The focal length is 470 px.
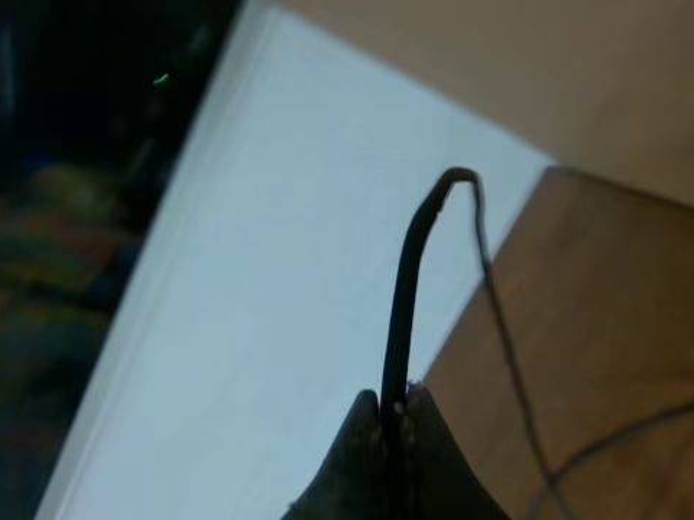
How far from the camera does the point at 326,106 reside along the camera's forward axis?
480 mm

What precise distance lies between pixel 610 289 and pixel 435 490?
17.19 inches

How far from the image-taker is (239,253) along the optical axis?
1.679 feet

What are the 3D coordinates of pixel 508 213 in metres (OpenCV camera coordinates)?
(0.205, -0.060, 0.583)

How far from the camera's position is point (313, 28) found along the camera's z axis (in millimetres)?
452

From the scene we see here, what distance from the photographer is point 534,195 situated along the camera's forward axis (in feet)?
1.82

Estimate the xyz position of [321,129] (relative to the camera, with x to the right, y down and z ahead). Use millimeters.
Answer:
(-25, -135, 488)

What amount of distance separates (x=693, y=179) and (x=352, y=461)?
354 mm

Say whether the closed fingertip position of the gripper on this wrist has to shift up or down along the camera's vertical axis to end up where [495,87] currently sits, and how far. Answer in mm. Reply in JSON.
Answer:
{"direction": "up", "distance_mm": 165}

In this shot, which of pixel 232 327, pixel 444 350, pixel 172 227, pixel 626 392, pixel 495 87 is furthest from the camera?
pixel 444 350

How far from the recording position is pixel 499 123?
0.48m

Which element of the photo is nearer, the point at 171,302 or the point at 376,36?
the point at 376,36

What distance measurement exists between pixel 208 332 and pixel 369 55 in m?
0.34

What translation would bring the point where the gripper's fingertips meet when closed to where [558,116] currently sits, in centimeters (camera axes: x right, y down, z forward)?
(15.2, -14.2, 24.4)

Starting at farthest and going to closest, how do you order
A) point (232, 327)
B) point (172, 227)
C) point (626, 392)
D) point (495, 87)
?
1. point (232, 327)
2. point (172, 227)
3. point (626, 392)
4. point (495, 87)

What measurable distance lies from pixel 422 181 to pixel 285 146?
0.16 meters

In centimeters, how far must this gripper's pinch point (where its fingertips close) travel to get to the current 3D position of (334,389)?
52.3

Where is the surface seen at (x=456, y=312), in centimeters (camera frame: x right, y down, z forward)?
(14.5, 7.0, 61.2)

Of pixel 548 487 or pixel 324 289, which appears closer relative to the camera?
pixel 548 487

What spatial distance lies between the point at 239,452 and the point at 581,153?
1.700 ft

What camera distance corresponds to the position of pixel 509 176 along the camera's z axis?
56.5cm

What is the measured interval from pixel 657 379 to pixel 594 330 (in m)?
0.07

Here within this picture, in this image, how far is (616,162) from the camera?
1.249 feet

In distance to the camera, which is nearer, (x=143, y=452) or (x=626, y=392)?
(x=626, y=392)

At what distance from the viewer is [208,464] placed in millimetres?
588

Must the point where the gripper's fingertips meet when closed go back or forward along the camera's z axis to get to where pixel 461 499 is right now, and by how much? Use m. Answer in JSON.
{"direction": "back", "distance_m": 0.039}

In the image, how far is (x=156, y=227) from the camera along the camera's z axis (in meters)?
0.48
